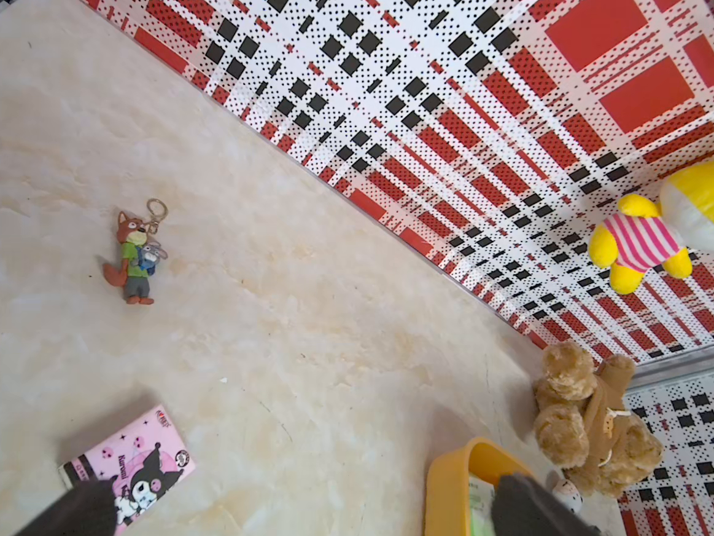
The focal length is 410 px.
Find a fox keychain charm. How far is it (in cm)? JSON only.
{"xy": [143, 252], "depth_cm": 36.5}
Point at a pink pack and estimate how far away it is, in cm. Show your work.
Pixel: (143, 457)
Edge pixels: (109, 437), (152, 505)
Span in pixels = sqrt((152 - 109)^2 + (505 - 437)^2) = 80 px
True span: about 5.2 cm
Depth = focal length * true span / span in pixels = 410 * 5.2 / 80 = 26.6 cm
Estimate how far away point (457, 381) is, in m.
0.607
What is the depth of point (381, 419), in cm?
48.4
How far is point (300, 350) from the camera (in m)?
0.452
